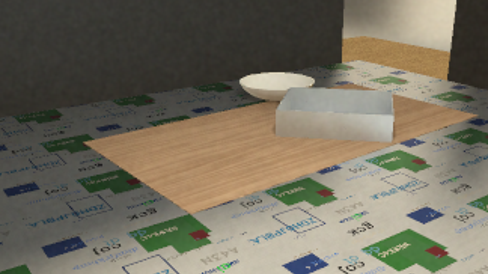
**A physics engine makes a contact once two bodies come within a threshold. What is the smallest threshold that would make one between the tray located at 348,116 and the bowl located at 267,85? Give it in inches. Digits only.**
1

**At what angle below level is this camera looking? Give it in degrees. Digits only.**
19

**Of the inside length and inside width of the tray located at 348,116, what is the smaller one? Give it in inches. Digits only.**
6

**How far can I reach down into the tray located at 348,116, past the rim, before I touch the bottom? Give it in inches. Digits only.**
2

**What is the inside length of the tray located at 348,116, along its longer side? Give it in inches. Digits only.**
8

